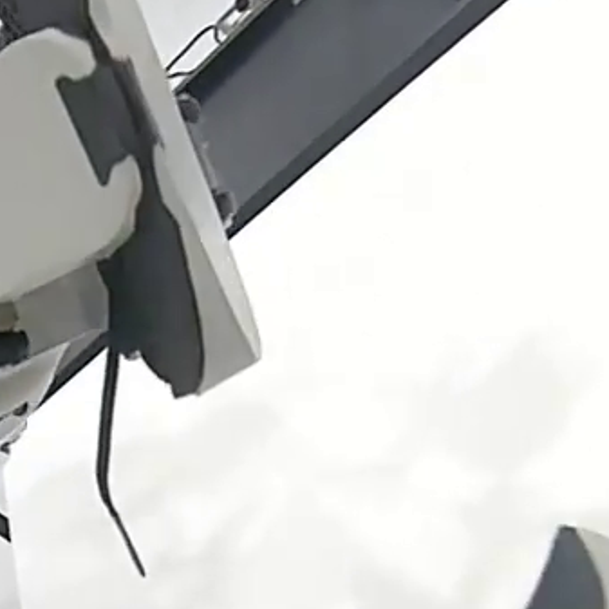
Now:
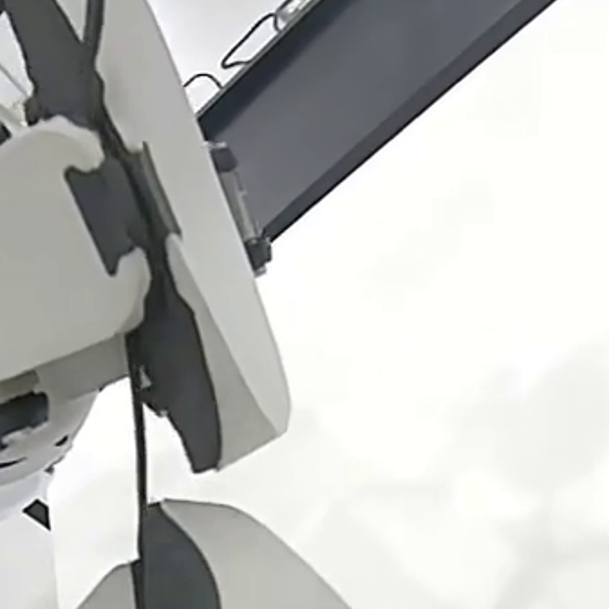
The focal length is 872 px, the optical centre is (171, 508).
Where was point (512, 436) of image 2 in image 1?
[469, 422]
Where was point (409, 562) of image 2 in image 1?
[372, 548]
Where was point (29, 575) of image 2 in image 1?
out of view
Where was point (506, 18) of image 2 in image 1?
[445, 30]
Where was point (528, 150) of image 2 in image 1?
[477, 148]
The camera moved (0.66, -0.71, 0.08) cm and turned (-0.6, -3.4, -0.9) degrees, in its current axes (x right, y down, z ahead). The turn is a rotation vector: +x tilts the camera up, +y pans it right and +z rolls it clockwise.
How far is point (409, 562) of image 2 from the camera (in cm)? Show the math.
Match in image 1: (372, 548)
Lens distortion: small
With the camera's turn undone = (372, 548) rotated by (0.6, 3.4, 0.9) degrees = (427, 543)
Parallax in y = 543 - 562 = -19 px
Pixels from centre = 543 - 508 = 35 px
Depth = (focal length · move down - pixels from centre · move ahead) / parallax = (872 · (-0.71) - 35 · 0.08) / (-19) = (-619.12 - 2.8) / (-19) = -621.92 / (-19) = 32.7 cm
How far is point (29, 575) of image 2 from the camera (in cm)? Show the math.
Match in image 1: out of view, so can't triangulate
Depth by eye ≈ 152.7 cm
